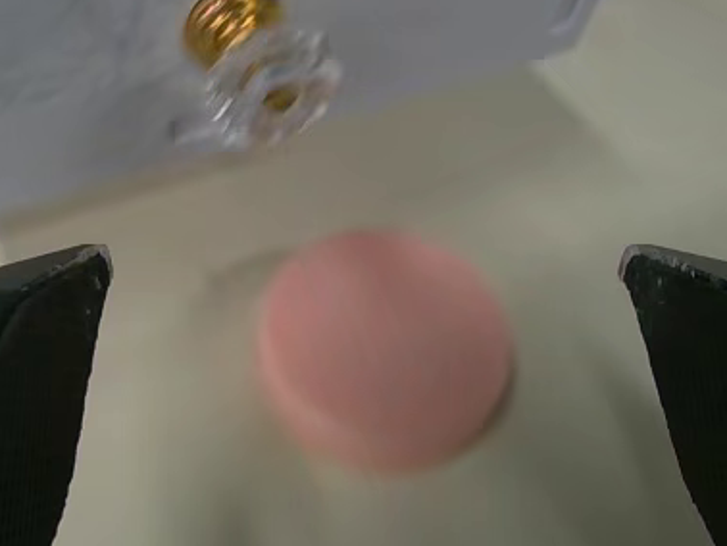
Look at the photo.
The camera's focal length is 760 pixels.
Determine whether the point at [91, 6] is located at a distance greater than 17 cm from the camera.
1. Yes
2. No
2. No
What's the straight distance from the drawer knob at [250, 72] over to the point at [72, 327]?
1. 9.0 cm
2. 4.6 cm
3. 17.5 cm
2. 4.6 cm
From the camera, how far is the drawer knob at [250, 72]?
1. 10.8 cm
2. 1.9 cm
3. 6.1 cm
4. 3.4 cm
1. 10.8 cm
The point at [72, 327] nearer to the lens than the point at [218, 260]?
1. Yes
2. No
1. Yes
